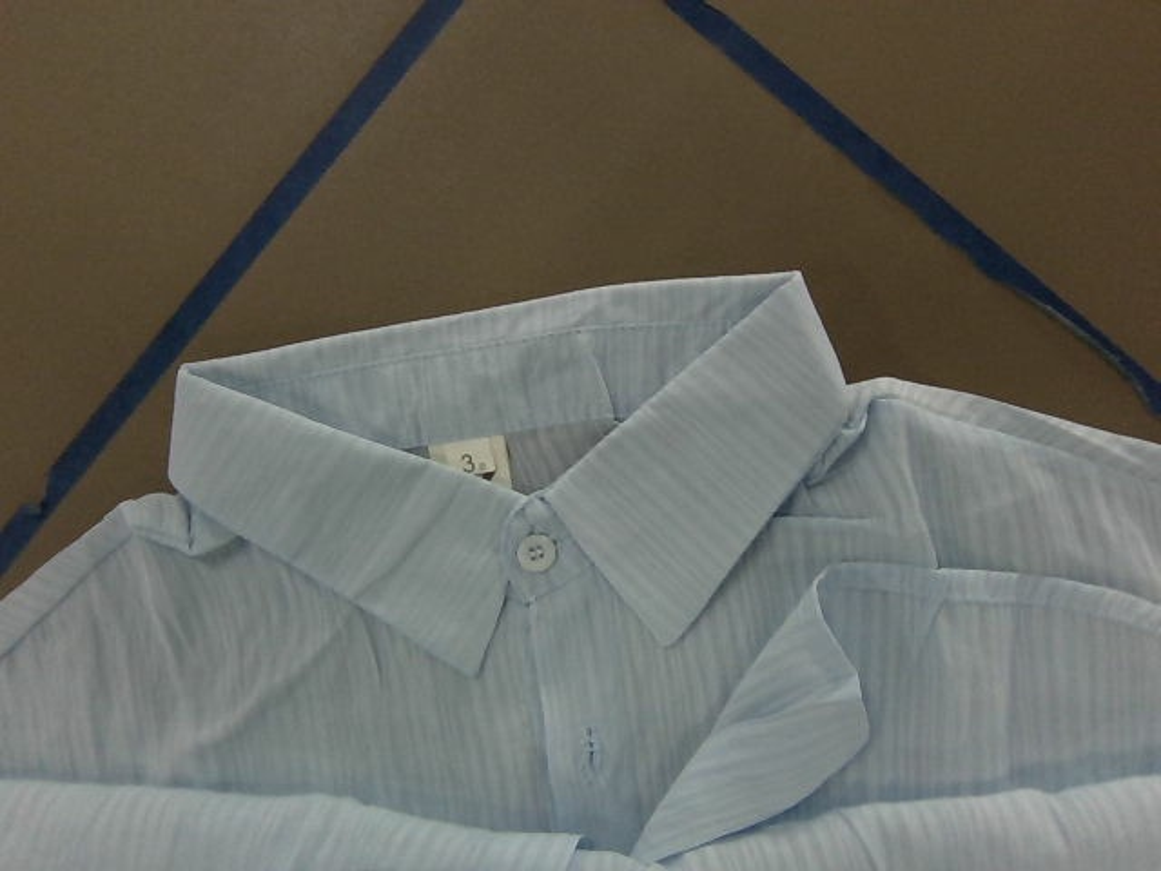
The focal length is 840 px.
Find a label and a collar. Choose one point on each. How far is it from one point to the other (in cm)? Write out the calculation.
Label: pixel (481, 458), depth ≈ 27.2 cm
Collar: pixel (715, 371), depth ≈ 26.4 cm
Gap in the image plane ≈ 8.0 cm
Depth gap = 27.2 − 26.4 = 0.8 cm
Straight-line distance = √(gap in the image plane² + depth gap²) = √(8.0² + 0.8²) = 8.0 cm
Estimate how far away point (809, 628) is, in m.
0.268
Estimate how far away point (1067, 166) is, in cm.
26.3
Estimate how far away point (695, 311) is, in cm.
26.7
